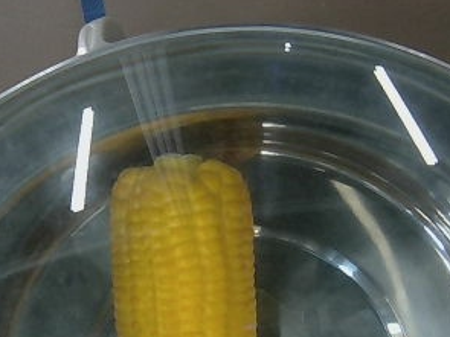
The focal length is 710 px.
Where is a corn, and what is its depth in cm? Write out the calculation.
Location: (179, 211)
Edge pixels: (115, 293), (253, 288)
Span in pixels = √((253 - 115)² + (293 - 288)²) = 138 px
True span ≈ 4.7 cm
Distance from the camera = focal length · true span / span in pixels = 710 · 4.7 / 138 = 24.2 cm
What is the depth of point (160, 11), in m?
0.313
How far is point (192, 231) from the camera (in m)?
0.226
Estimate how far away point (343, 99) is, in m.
0.189
